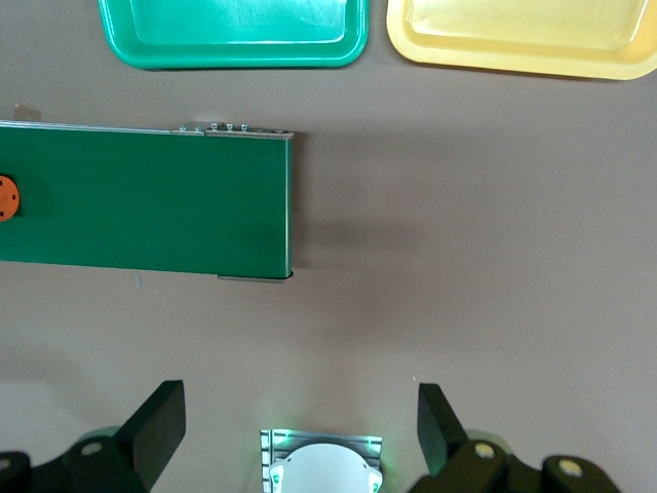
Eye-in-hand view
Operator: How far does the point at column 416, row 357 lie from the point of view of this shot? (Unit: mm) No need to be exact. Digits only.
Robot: 558
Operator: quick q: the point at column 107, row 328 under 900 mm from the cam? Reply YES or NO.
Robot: YES
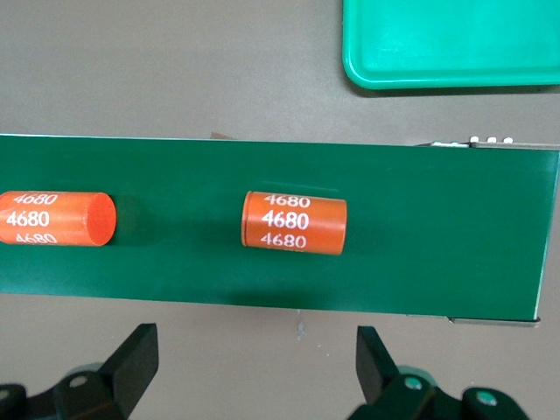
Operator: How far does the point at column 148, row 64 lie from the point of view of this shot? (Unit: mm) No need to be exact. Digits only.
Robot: 353
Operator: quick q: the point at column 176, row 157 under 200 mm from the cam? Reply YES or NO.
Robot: NO
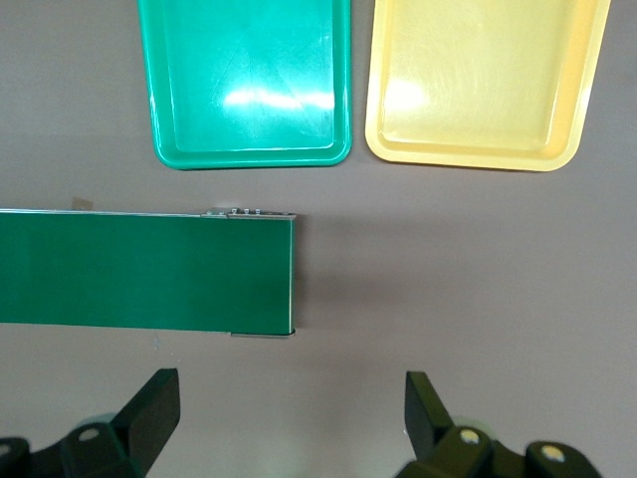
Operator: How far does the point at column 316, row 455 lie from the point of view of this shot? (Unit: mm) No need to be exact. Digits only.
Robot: 616
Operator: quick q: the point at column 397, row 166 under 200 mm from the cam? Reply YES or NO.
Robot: NO
